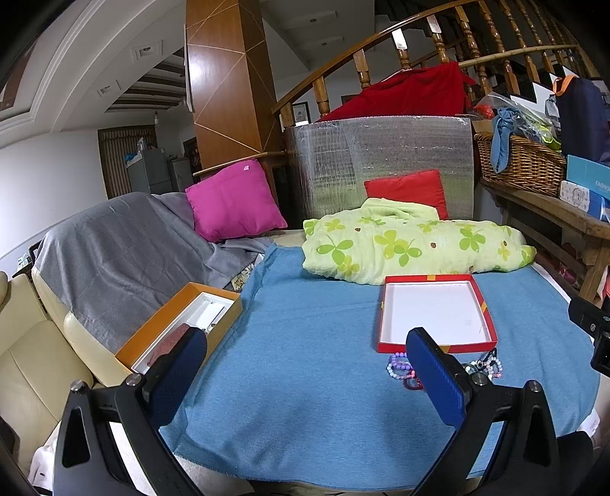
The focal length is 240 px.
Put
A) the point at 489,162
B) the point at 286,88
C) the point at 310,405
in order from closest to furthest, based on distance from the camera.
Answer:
the point at 310,405
the point at 489,162
the point at 286,88

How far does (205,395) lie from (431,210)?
3.326ft

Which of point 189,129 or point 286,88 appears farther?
point 189,129

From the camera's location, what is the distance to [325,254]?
710mm

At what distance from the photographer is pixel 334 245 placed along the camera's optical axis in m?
0.719

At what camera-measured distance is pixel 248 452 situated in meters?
0.290

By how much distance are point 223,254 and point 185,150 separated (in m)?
5.227

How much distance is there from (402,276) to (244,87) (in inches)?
43.46

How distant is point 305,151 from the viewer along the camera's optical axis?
1.170 metres

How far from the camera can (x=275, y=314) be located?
62.7 centimetres

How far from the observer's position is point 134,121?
3.260m

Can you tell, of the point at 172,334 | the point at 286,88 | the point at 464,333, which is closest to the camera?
the point at 464,333

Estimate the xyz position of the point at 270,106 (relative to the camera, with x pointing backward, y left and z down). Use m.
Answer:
(-1.108, 0.195, -0.885)

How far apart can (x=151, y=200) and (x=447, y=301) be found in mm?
1098

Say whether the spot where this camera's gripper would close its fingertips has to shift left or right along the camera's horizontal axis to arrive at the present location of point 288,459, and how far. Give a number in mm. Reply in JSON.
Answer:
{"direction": "left", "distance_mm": 26}

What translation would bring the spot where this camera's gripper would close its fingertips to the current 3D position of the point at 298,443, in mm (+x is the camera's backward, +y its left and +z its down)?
(-171, 10, 266)

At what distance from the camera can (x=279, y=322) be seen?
0.595 meters

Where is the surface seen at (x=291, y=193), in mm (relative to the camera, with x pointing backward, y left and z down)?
(-1292, 76, -391)

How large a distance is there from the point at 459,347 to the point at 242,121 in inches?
47.85

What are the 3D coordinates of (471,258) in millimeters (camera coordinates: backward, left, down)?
(-577, -502, -10)

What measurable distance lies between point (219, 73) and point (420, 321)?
1.396 meters

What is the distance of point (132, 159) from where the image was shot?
334.0 centimetres

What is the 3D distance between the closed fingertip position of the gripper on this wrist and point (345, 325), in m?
0.440

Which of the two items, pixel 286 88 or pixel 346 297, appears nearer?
pixel 346 297

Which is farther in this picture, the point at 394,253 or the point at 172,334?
the point at 394,253

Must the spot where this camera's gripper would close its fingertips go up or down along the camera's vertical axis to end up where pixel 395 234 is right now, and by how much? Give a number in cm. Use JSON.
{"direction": "up", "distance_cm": 12.3}

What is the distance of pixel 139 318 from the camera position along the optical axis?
1.742ft
